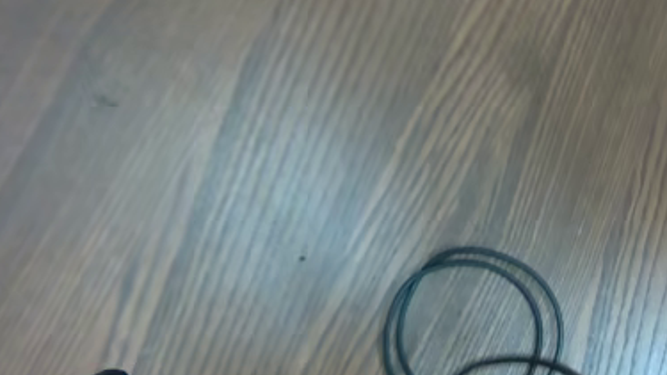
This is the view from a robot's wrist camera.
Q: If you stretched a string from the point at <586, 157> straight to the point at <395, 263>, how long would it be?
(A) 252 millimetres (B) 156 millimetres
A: B
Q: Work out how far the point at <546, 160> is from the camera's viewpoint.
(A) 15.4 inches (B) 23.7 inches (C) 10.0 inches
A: A
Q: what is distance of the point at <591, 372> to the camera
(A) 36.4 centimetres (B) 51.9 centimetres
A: A
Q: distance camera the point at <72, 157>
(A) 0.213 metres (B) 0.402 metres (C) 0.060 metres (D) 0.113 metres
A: B
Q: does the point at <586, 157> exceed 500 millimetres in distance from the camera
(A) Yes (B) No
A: B
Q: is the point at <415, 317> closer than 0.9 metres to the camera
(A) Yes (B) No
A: A
